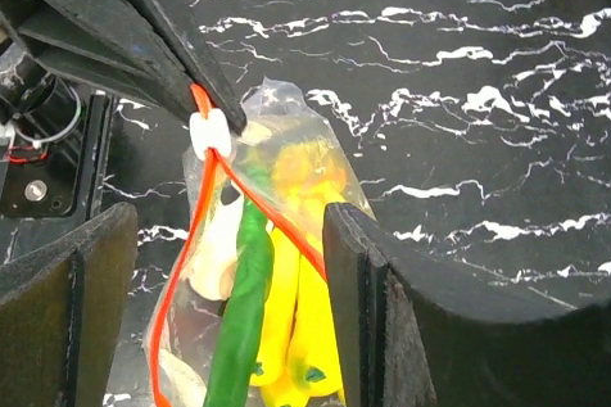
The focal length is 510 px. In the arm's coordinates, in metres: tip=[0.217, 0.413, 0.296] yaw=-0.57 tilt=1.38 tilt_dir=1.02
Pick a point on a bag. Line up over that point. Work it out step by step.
Bag: pixel (270, 209)
Where the gripper would land: (255, 294)
Gap right in the picture ≈ 0.011 m
Gap up in the picture ≈ 0.008 m
Picture right, in the arm's axes = (cos(yaw), sin(yaw)) = (cos(-0.57), sin(-0.57)) = (0.842, -0.540)
Picture up, in the arm's axes = (-sin(yaw), cos(yaw)) = (0.540, 0.842)
Move = gap right × picture right + gap up × picture up = 0.011 × (0.842, -0.540) + 0.008 × (0.540, 0.842) = (0.014, 0.001) m
New position = tip + move = (0.217, 0.413) + (0.014, 0.001) = (0.231, 0.414) m
Distance to move = √(0.014² + 0.001²) = 0.014 m
Lined up to begin with (within 0.02 m)? 0.014 < 0.02, so yes
